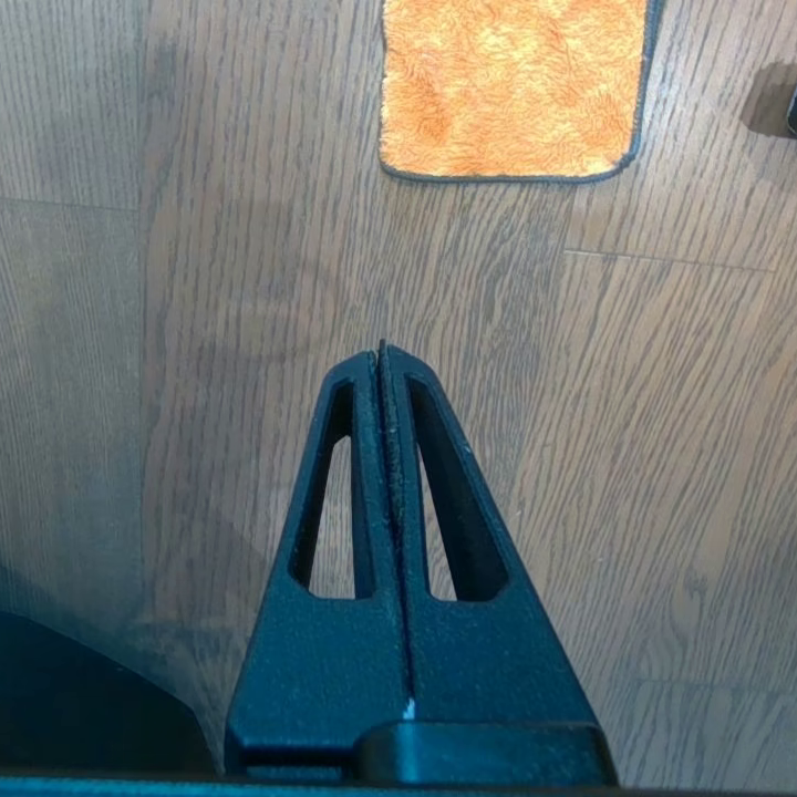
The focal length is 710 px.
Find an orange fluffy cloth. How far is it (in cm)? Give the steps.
Position in the image: (517, 73)
Edges: (384, 90), (642, 90)
Apparent span = 642 - 384 = 258 px
True span ≈ 13.8 cm
Depth = focal length × true span / apparent span = 710 × 13.8 / 258 = 38.0 cm
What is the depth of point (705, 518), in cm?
47.8
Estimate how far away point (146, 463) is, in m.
0.485
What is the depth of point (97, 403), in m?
0.471
